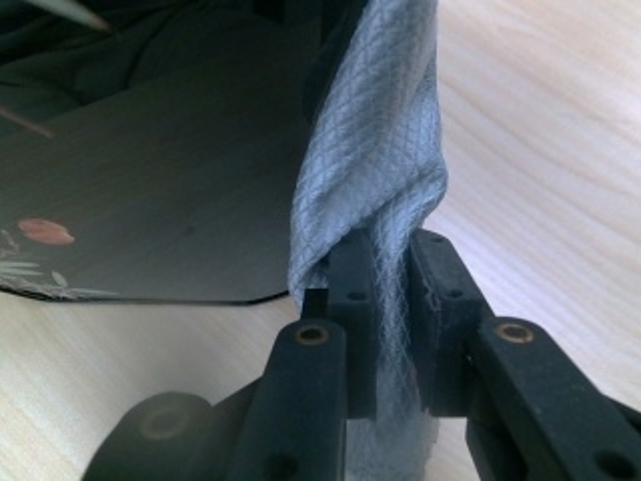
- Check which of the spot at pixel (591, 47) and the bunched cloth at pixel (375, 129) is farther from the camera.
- The spot at pixel (591, 47).
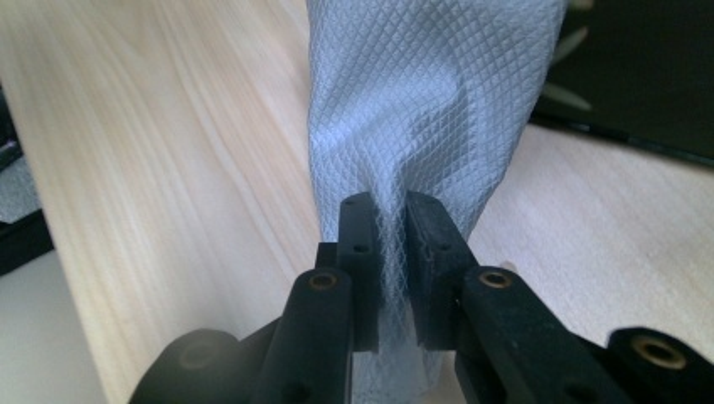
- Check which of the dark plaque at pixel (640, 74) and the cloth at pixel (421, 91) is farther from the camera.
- The dark plaque.
